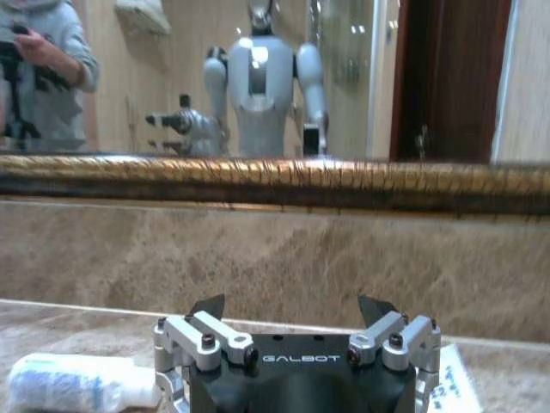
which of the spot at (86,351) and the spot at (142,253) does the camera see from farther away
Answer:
the spot at (142,253)
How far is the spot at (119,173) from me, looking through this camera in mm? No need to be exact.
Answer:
about 381 millimeters
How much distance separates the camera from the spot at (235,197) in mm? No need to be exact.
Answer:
about 381 millimeters
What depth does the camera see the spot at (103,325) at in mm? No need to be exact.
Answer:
about 395 millimeters
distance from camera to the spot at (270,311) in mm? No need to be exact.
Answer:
about 400 millimeters
